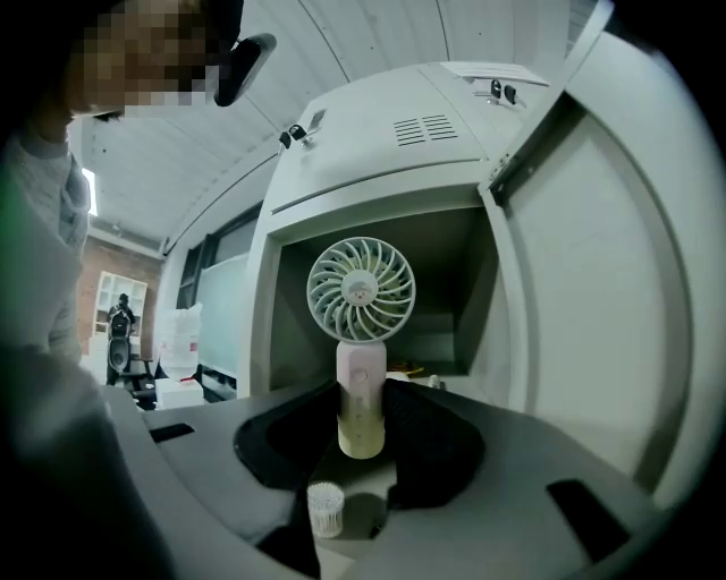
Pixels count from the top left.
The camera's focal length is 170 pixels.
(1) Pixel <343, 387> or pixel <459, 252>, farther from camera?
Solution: Comparing pixel <343, 387> with pixel <459, 252>, the object at greater depth is pixel <459, 252>.
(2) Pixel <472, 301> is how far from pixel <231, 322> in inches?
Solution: The straight-line distance between pixel <231, 322> and pixel <472, 301> is 74.1 inches.
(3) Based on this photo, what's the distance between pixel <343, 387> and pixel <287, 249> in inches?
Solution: The direct distance between pixel <343, 387> and pixel <287, 249> works out to 9.8 inches.
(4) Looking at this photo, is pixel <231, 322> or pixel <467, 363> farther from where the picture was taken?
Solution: Comparing pixel <231, 322> with pixel <467, 363>, the object at greater depth is pixel <231, 322>.
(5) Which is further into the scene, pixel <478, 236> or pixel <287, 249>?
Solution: Of pixel <478, 236> and pixel <287, 249>, the one farther from the camera is pixel <287, 249>.
